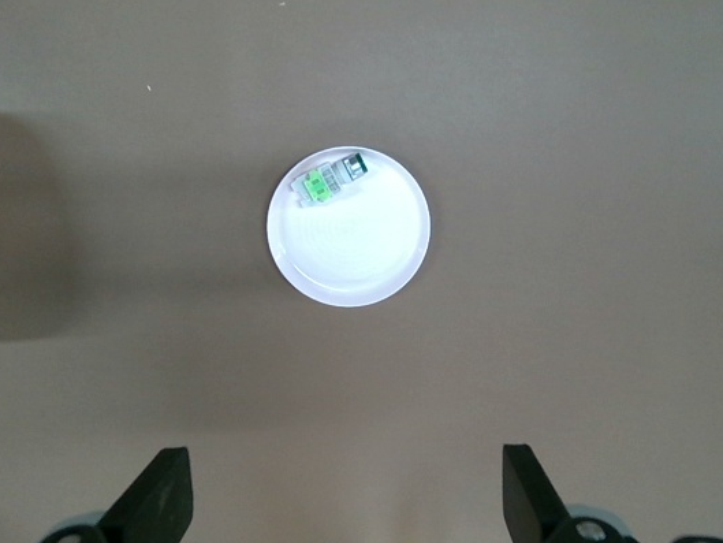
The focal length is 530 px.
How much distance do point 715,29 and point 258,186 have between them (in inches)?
21.46

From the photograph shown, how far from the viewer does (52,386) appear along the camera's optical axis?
65.6 cm

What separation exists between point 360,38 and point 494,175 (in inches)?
8.38

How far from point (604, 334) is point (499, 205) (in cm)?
22.4

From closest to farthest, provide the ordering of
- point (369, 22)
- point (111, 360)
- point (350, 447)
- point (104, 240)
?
point (369, 22), point (104, 240), point (111, 360), point (350, 447)

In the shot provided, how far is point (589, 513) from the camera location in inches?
29.20

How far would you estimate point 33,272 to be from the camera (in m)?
0.62

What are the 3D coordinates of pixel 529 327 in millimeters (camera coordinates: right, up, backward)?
(212, -71, -661)

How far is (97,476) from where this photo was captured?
0.69 m

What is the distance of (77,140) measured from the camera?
0.58 m

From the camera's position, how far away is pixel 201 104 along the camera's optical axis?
0.57 metres

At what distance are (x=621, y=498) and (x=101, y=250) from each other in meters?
0.76

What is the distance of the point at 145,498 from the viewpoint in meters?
0.12

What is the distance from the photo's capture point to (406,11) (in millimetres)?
556

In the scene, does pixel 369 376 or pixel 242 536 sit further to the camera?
pixel 242 536

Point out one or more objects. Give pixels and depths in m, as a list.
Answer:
- pink plate [350, 227]: 0.617 m

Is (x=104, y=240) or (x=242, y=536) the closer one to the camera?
(x=104, y=240)

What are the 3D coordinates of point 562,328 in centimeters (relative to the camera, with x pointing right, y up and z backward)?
(25.6, -7.3, -66.3)
